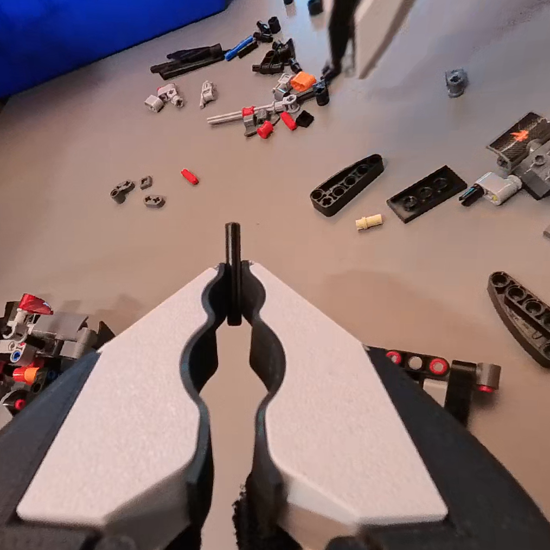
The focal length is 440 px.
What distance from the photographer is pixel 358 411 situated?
8.0 centimetres

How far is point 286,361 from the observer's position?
0.091 meters

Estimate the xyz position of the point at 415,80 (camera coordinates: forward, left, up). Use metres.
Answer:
(0.264, -0.076, 0.106)

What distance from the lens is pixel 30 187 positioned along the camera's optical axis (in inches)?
13.72

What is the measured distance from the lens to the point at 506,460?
15.5 cm

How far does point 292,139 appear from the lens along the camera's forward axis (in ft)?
0.898

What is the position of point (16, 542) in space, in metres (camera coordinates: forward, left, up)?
(0.054, 0.036, -0.037)

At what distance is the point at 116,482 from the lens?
6.3 centimetres

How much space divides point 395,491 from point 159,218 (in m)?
0.241

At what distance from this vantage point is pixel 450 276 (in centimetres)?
19.7

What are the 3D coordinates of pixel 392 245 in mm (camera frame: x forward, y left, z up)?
(214, -54, 12)

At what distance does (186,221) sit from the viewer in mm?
268

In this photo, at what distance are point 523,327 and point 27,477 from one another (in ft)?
0.560

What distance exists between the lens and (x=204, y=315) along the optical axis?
0.104m
